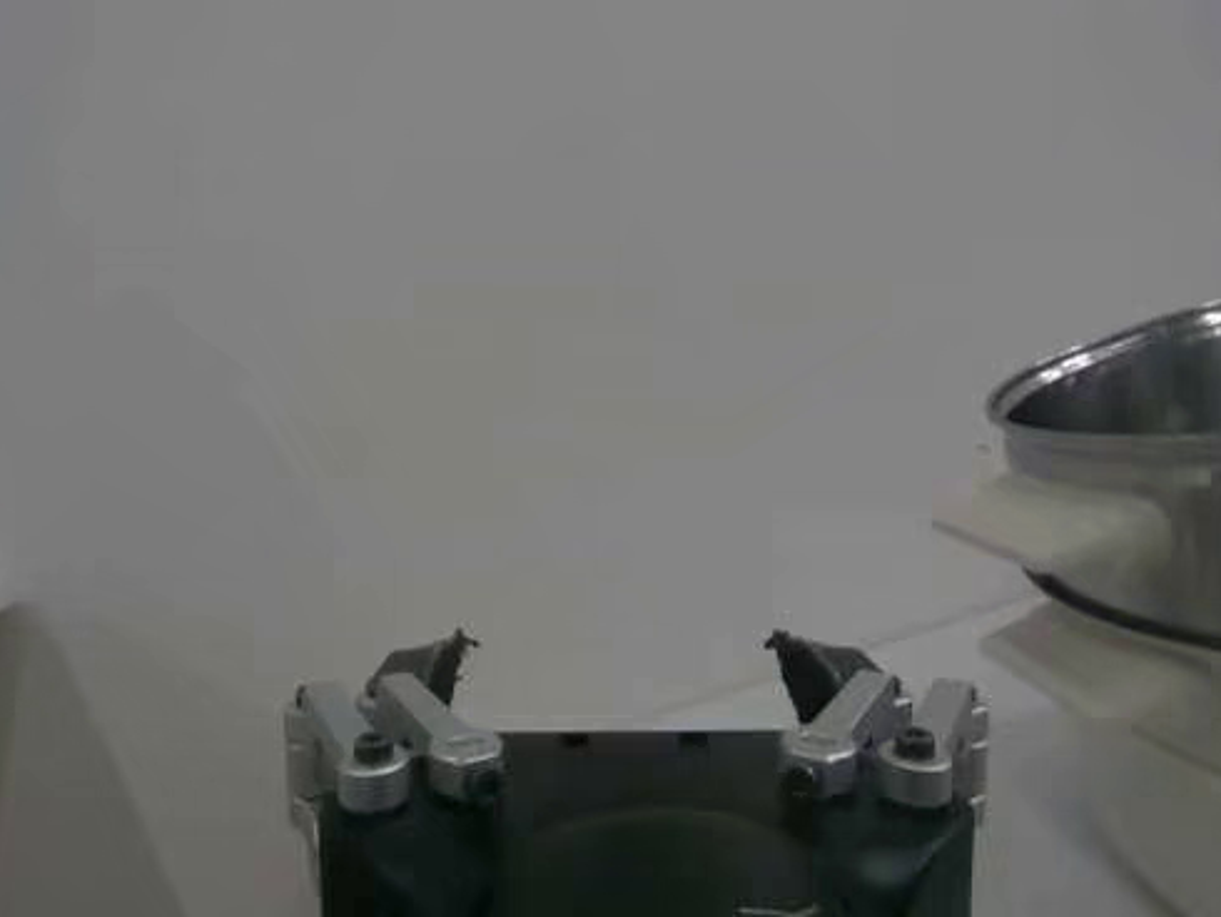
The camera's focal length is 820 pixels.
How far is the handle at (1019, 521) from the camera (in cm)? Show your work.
Physical span ≈ 8.5 cm
Endpoints: (941, 507), (1166, 549)
Span in the image = √((1166 − 941)² + (549 − 507)²) = 229 px
Depth = focal length × physical span / span in the image = 820 × 8.5 / 229 = 30.4 cm
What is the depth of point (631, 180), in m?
0.61
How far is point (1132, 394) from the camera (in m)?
0.42
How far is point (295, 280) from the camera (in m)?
0.61
